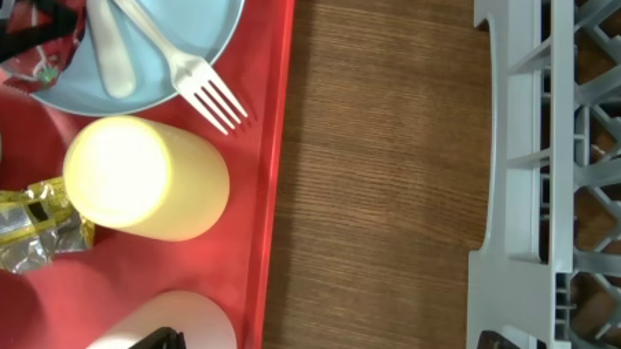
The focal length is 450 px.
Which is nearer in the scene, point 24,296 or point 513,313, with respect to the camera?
point 513,313

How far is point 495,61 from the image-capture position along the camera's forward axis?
266 mm

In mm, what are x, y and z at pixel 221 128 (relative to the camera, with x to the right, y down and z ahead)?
(-59, -31, 302)

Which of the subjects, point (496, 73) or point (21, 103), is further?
point (21, 103)

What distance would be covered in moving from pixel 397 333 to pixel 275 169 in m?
0.134

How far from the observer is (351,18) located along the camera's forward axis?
31.4 centimetres

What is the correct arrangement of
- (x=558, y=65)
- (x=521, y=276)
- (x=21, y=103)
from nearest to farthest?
(x=558, y=65) < (x=521, y=276) < (x=21, y=103)

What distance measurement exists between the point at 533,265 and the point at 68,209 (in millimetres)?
270

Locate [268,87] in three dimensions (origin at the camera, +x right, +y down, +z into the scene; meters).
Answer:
(-0.028, -0.060, 0.309)

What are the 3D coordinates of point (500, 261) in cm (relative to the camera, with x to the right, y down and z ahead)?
(10.5, 4.8, 23.9)

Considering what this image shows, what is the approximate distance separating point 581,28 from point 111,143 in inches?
11.57

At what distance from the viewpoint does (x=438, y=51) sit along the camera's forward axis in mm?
308

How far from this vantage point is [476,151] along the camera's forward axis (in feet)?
0.978

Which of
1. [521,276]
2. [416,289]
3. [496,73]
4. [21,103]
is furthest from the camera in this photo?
[21,103]

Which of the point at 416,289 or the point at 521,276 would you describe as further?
the point at 416,289

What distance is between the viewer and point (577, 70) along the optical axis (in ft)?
0.961

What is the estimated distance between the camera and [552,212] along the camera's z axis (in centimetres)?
19.0

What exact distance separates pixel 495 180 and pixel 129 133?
0.653ft

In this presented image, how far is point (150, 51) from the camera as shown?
31.1 centimetres

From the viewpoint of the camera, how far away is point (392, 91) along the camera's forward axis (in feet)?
1.005

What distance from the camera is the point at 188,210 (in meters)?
0.254

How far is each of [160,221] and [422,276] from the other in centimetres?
16.8

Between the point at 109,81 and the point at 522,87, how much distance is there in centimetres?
26.0
